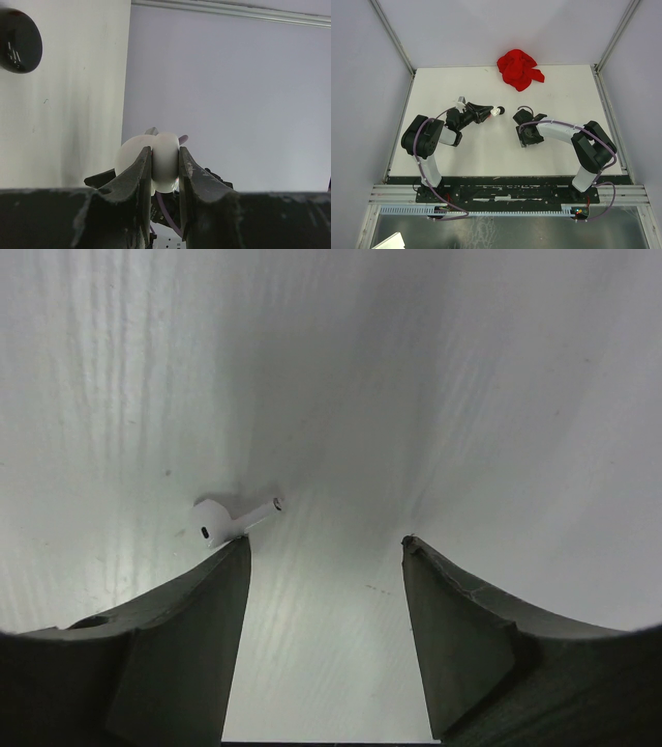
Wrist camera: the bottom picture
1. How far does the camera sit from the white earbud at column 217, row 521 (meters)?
0.140
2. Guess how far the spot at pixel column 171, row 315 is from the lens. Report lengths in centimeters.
10.6
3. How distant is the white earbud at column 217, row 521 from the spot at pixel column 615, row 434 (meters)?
0.145
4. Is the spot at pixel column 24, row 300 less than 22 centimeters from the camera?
yep
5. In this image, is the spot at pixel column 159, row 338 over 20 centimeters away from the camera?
nope
